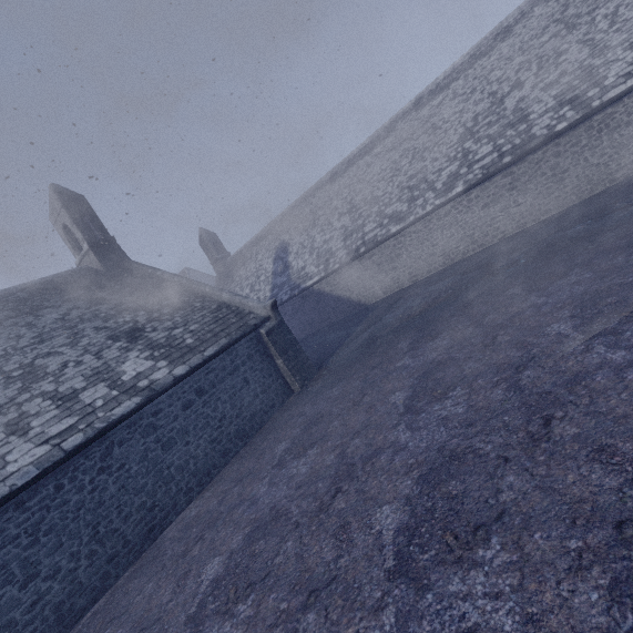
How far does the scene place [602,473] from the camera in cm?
370

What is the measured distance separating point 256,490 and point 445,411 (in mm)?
4331

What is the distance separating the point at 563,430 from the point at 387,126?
22.7m

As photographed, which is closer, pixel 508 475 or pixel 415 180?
pixel 508 475

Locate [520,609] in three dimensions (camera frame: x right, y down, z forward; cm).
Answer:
(168, 241, 305)

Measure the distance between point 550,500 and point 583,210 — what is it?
517 inches

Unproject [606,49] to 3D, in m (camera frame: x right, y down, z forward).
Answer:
(11.03, -10.19, 13.50)

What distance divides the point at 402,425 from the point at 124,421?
22.1 ft

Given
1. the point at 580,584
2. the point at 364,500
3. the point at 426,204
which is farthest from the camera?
the point at 426,204

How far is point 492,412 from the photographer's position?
555cm

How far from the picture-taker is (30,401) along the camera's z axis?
8.67 m

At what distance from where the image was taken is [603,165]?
1377 cm

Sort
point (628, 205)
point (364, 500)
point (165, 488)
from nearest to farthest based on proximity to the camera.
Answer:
point (364, 500) → point (165, 488) → point (628, 205)

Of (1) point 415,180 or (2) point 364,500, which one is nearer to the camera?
(2) point 364,500

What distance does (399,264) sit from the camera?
63.5 feet

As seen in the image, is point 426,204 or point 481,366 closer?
point 481,366

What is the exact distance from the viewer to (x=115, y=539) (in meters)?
7.82

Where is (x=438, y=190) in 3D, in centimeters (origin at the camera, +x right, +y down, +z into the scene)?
(594, -622, 1734)

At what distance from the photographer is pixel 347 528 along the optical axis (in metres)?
5.08

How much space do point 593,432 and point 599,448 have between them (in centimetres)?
26

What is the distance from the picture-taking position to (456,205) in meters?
16.8

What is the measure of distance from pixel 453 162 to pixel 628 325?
14064 millimetres

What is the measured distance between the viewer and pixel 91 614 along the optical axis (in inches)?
274
